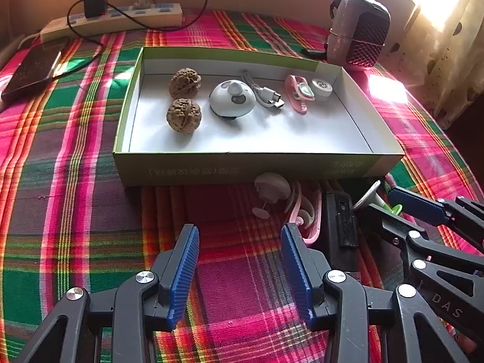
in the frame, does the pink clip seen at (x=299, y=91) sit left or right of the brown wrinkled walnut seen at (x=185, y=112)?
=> right
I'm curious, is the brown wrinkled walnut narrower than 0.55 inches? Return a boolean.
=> false
